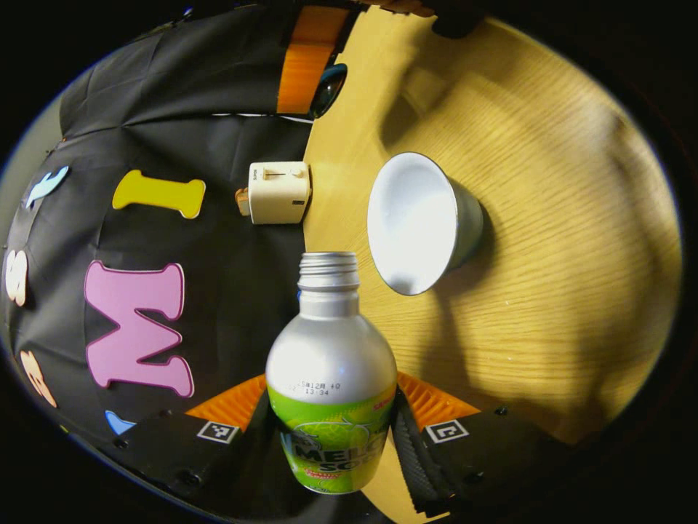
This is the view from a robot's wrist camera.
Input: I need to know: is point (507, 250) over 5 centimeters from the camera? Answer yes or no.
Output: Yes
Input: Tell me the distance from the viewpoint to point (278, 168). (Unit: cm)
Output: 53.4
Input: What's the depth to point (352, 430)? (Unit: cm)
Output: 7.3
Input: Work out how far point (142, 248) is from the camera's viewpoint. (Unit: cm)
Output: 40.9
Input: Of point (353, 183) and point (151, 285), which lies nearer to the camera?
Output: point (353, 183)
